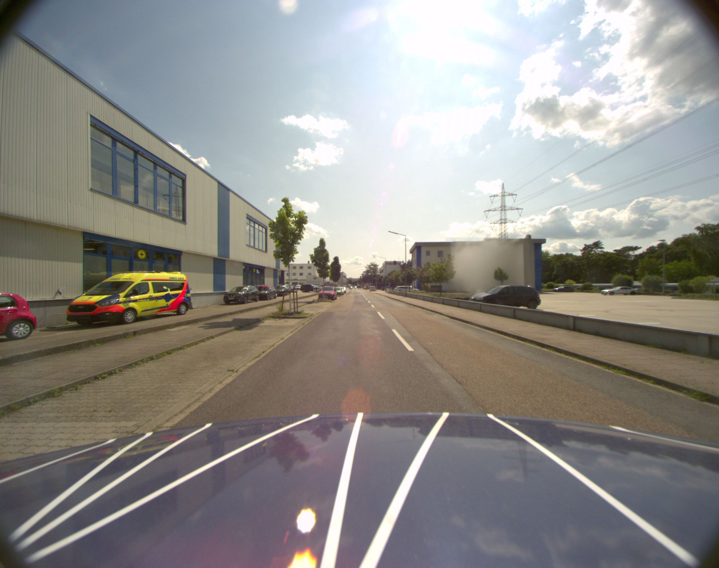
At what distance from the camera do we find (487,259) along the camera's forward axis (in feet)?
211

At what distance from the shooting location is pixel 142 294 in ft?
39.1

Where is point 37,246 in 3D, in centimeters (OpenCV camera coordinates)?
(-1251, -154, 977)

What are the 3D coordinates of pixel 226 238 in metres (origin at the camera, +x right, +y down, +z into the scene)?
(-12.08, -4.30, 22.74)

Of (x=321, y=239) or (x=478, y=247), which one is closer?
(x=321, y=239)

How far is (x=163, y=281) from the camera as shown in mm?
13021

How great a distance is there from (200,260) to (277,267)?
16777mm

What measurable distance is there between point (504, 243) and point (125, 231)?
70.3 meters

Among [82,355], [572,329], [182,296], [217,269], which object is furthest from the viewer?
[217,269]

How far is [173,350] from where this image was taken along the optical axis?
6.37 meters

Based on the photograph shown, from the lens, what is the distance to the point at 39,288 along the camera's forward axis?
386 inches

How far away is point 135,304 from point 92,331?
1.76m

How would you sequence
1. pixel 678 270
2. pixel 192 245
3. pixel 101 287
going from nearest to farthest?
pixel 101 287, pixel 192 245, pixel 678 270

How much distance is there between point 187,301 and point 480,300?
17495 millimetres

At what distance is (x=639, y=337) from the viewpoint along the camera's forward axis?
6.08m

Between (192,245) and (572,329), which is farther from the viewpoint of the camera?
(192,245)

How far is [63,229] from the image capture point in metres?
10.3

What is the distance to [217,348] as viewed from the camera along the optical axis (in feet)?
22.7

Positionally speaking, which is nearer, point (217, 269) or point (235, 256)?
point (217, 269)

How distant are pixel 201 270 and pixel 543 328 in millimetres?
22049

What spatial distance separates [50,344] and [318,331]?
7.93 metres

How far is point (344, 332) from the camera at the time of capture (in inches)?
356

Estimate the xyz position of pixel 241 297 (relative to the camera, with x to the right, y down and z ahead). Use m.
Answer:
(-10.36, 0.95, 21.91)
